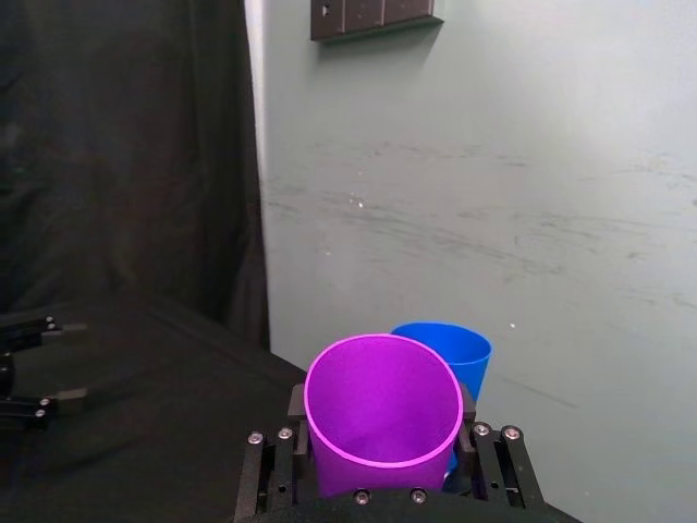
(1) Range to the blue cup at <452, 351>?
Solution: 30.1 cm
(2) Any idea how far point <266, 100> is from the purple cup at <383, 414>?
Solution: 93.3 cm
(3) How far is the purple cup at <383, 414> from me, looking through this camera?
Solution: 17.1 cm
